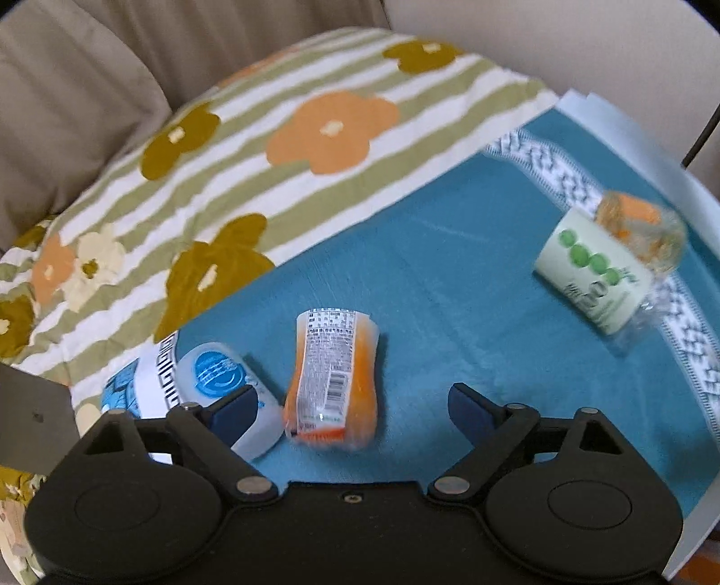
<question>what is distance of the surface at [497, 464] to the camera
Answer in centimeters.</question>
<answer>6.6 cm.</answer>
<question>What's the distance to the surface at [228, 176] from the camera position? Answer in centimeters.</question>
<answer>64.9 cm.</answer>
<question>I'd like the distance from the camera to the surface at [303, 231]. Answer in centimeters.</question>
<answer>55.9 cm.</answer>
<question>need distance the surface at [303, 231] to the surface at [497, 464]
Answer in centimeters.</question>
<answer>53.6 cm.</answer>
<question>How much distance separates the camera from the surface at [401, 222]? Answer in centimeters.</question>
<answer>29.8 cm.</answer>
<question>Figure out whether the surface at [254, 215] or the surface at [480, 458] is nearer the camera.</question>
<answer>The surface at [480, 458].</answer>
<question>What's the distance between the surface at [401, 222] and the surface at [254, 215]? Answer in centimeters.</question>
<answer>39.0 cm.</answer>
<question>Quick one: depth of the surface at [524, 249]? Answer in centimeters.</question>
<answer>26.1 cm.</answer>
